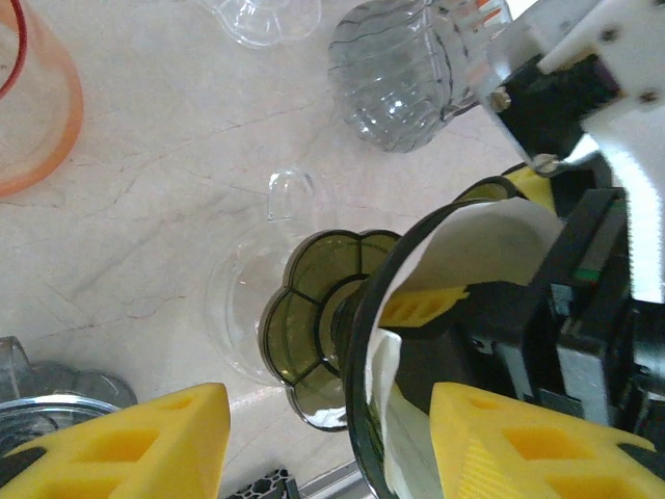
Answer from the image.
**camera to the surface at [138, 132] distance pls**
23.6 centimetres

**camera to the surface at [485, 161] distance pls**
38.0 centimetres

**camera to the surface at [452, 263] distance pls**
13.5 centimetres

